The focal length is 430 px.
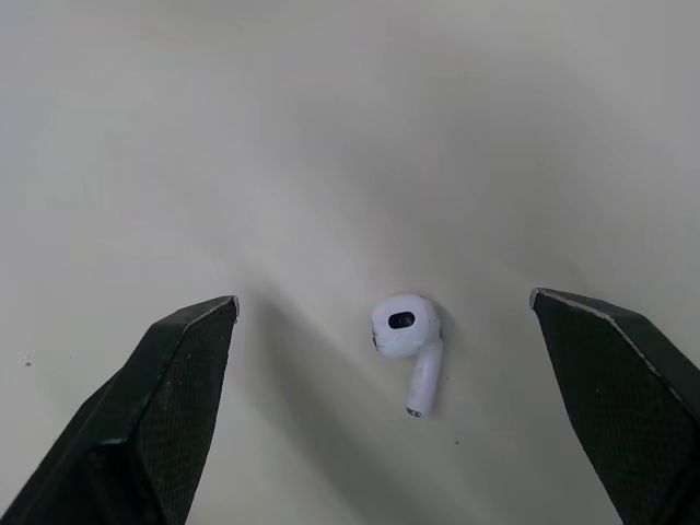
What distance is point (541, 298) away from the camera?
9.6cm

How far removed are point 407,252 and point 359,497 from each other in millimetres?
64

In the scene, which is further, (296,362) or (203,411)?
(296,362)

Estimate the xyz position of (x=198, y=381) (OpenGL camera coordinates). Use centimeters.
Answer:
(-2.8, -2.1, -7.7)

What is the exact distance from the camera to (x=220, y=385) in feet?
0.305

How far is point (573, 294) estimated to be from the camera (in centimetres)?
9.6

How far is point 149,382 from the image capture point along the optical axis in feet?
0.202

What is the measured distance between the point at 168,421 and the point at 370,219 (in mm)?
68

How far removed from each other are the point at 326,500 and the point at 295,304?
51mm

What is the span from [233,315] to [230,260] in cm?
2.2

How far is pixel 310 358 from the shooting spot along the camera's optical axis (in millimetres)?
112

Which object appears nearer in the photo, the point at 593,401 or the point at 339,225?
the point at 593,401

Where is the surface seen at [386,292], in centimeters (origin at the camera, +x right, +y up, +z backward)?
(0.9, -0.8, -11.1)

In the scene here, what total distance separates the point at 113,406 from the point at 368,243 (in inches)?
2.74

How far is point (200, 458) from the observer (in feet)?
0.258

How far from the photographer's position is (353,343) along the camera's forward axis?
111 millimetres

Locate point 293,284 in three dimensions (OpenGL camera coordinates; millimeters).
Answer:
(-16, -6, -113)

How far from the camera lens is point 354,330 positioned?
0.111 meters

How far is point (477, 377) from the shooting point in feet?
0.351

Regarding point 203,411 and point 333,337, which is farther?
point 333,337
